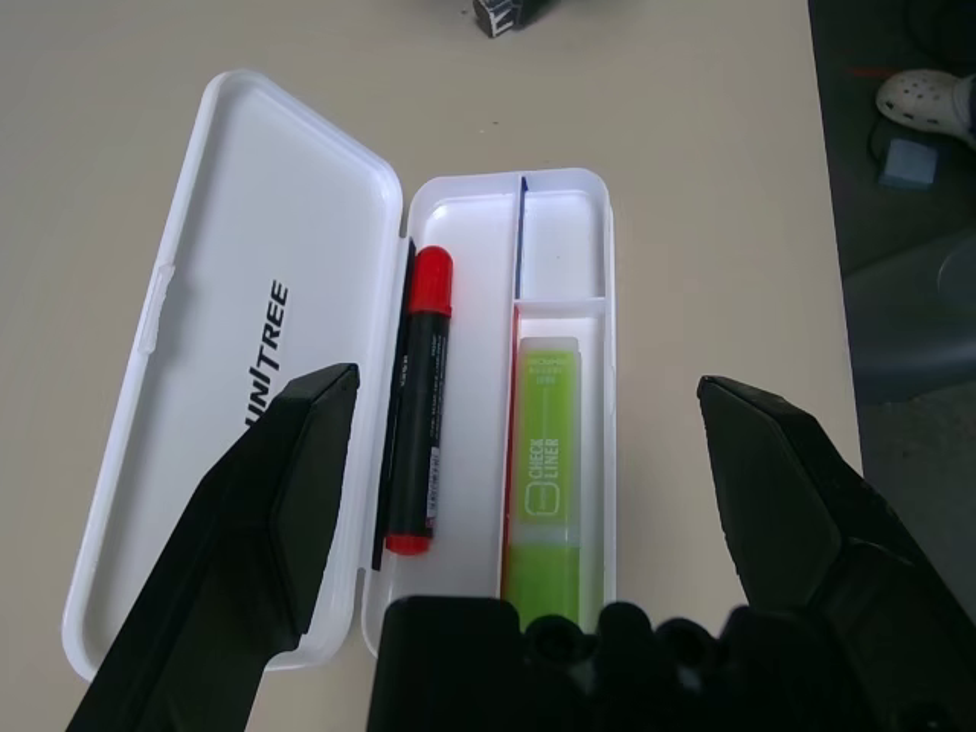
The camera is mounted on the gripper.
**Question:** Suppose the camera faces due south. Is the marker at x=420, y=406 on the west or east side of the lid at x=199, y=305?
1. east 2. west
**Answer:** 2

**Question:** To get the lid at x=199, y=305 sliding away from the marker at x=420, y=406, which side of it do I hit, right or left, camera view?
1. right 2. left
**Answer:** 1

